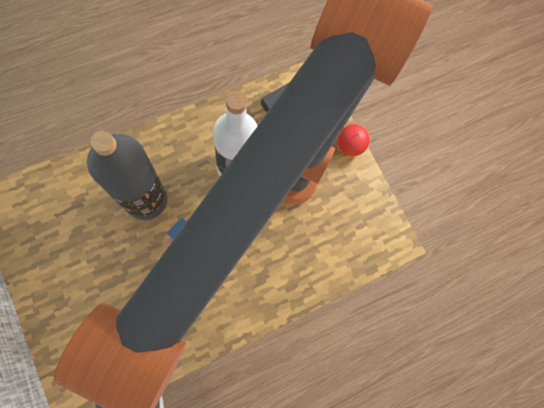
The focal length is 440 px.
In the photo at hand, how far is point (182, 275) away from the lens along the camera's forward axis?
0.328 meters

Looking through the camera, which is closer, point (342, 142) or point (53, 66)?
point (342, 142)

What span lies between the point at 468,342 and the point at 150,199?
4.225 feet

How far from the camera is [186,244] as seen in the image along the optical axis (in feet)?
1.091

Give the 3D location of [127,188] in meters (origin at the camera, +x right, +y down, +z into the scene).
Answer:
(-0.221, -0.024, 0.668)

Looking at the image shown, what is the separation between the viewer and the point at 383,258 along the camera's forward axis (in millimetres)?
906

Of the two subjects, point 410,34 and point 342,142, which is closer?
point 410,34

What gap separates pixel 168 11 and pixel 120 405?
5.686 ft

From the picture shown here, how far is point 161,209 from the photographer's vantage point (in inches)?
34.19

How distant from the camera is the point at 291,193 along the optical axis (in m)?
0.886

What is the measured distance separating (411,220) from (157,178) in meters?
1.127

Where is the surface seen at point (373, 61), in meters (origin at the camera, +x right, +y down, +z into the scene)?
(0.080, -0.112, 0.346)

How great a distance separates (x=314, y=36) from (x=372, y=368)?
137.1 centimetres

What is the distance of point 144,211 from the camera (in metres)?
0.814

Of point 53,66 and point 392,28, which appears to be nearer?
point 392,28

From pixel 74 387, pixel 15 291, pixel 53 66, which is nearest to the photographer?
pixel 74 387

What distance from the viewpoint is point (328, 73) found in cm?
33.6

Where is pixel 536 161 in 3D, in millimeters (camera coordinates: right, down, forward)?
(1052, -167, 1741)

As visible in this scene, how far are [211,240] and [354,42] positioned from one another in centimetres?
18.7

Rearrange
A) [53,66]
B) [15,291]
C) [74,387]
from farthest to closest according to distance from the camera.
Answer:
[53,66] → [15,291] → [74,387]

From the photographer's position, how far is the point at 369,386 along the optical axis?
1478 millimetres

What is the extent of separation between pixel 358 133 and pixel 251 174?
0.606 meters

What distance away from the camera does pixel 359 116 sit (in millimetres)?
1719
